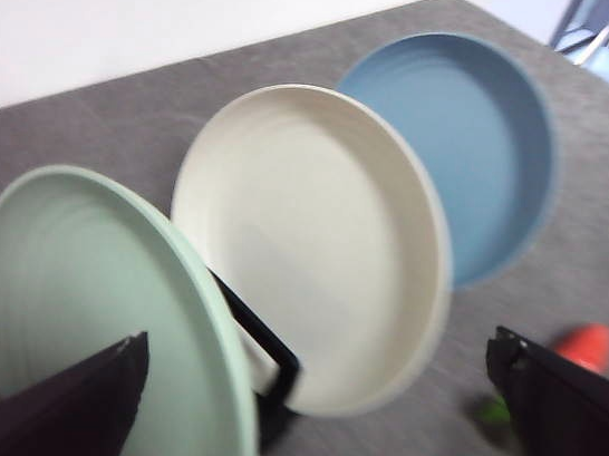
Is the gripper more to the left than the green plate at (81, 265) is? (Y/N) N
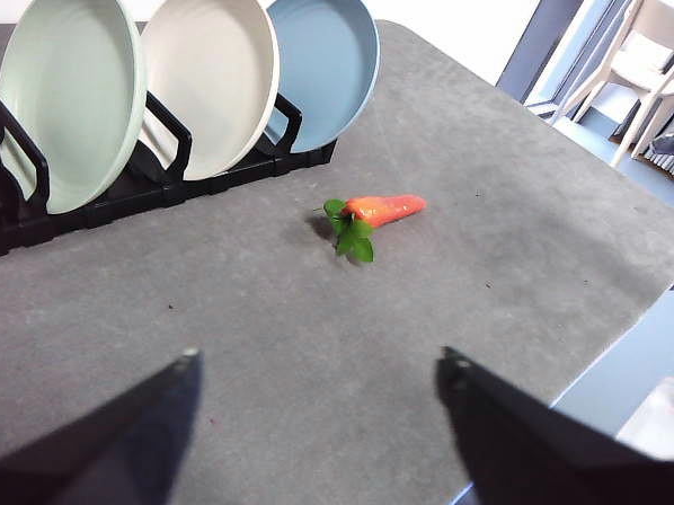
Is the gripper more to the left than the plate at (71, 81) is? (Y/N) N
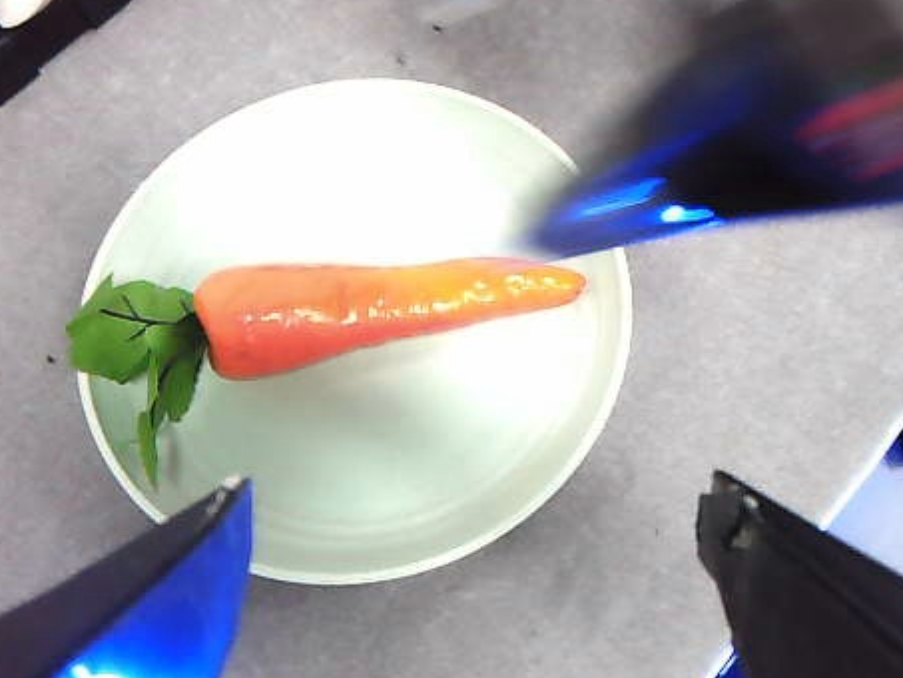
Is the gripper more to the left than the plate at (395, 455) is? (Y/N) N
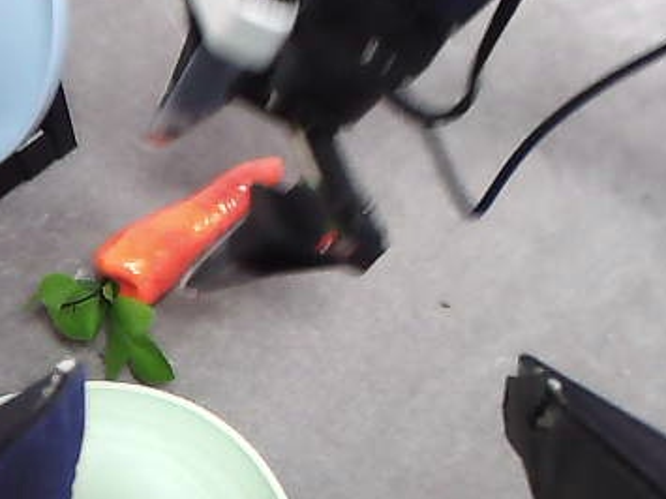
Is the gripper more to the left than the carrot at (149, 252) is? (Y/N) N
